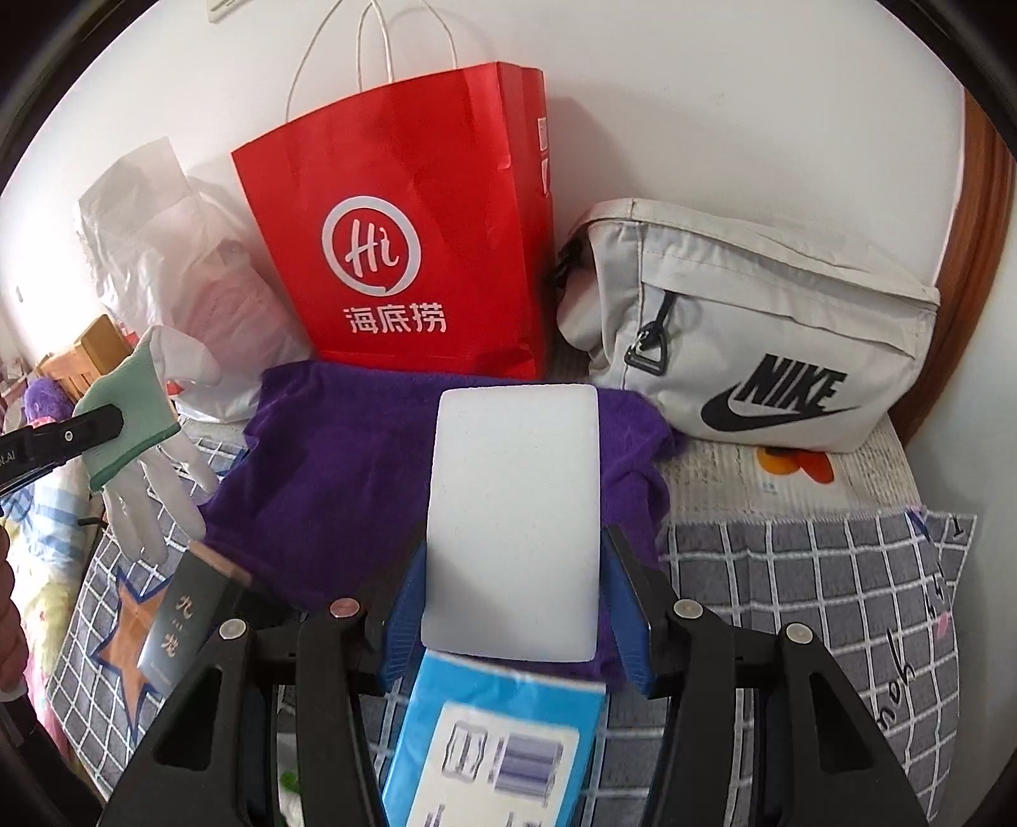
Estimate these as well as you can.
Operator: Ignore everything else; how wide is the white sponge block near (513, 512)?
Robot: around 50 mm
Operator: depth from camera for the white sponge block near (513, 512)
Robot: around 107 mm
